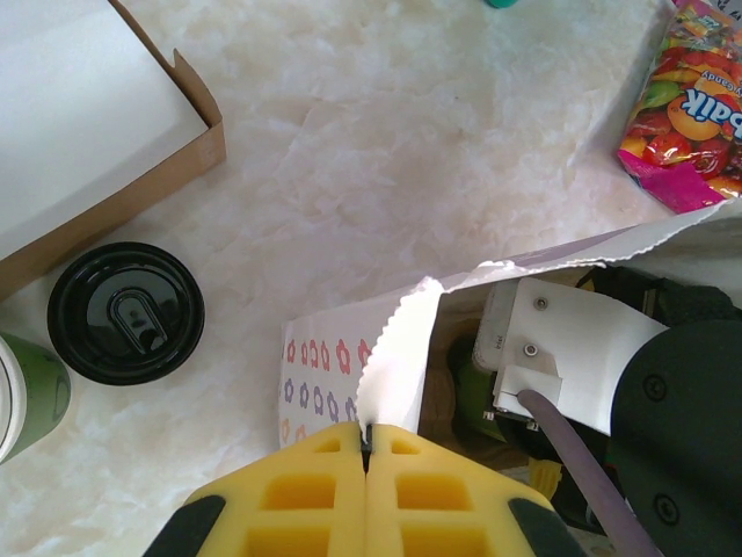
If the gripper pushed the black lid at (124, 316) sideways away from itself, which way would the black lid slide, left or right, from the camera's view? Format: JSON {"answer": "left"}
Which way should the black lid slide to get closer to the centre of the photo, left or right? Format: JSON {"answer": "right"}
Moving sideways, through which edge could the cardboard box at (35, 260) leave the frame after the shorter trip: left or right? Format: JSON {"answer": "left"}
